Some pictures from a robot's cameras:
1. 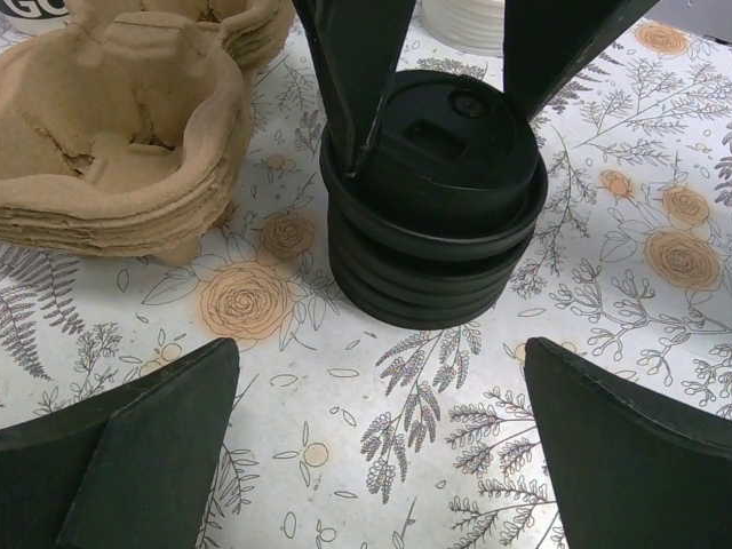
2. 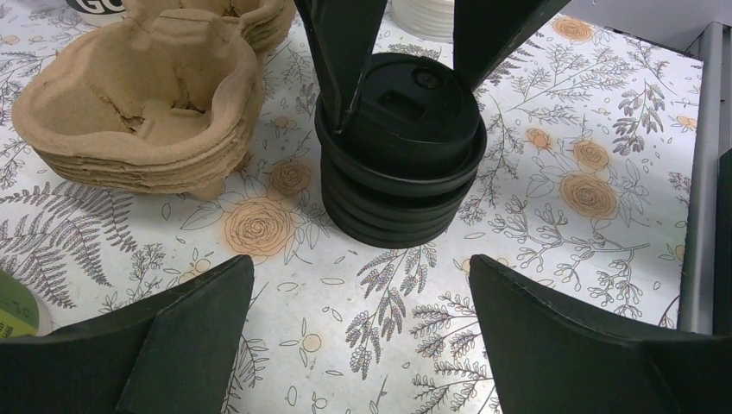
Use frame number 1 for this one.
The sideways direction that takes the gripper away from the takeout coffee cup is right.
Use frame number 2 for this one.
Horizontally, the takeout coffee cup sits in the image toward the left.
